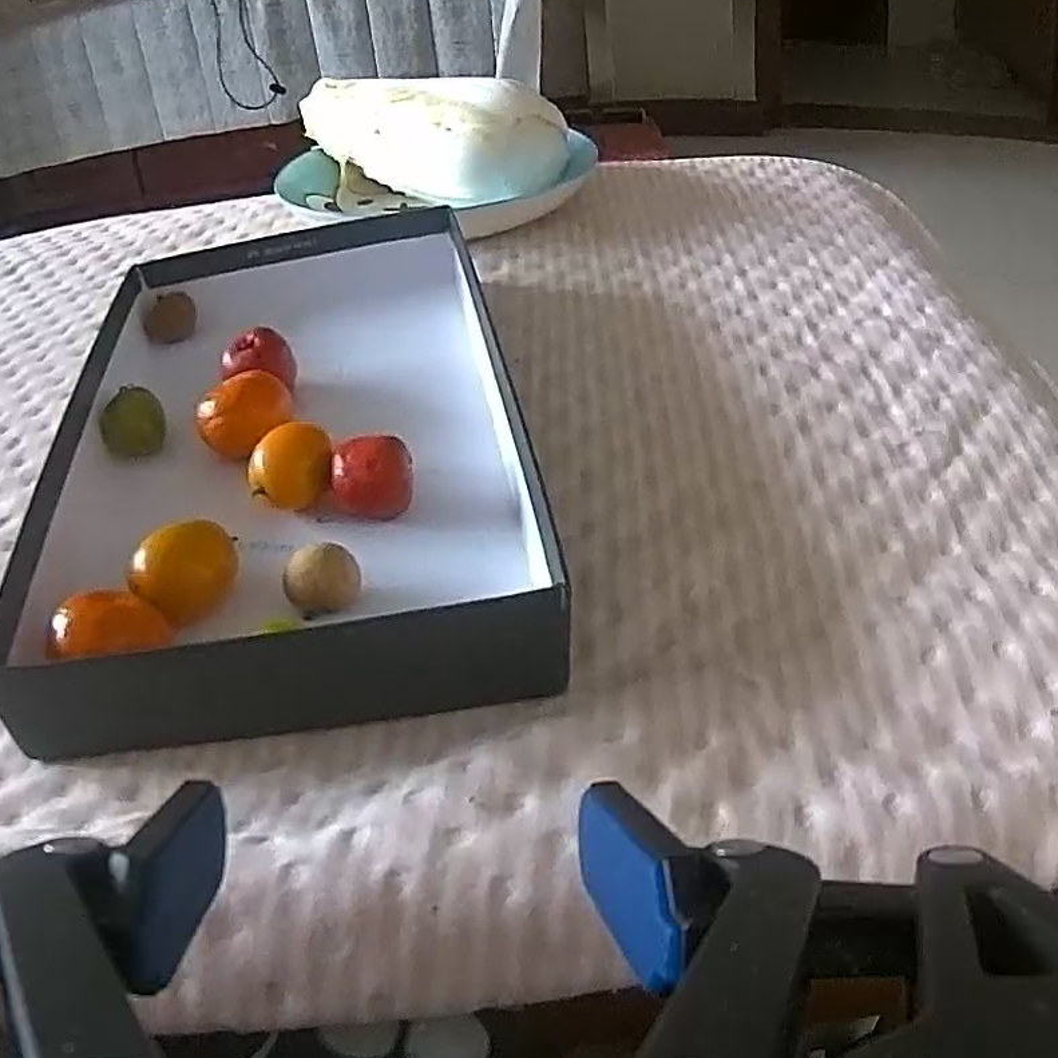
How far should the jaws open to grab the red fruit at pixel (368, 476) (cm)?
2.9
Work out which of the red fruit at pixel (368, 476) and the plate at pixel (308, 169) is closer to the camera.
red fruit
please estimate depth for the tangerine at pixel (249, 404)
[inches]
15.3
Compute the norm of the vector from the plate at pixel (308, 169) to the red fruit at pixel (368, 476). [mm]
368
